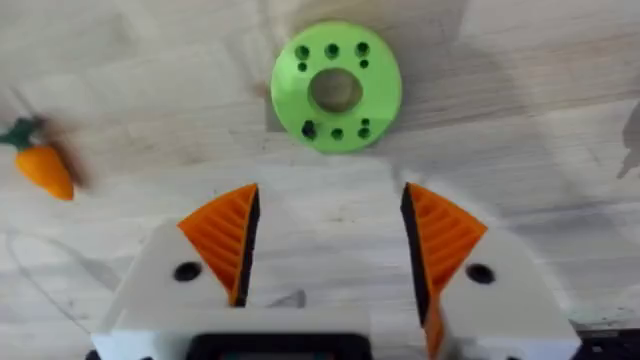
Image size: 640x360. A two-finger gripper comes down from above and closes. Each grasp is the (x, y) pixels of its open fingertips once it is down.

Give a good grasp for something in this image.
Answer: [[342, 87], [411, 107]]

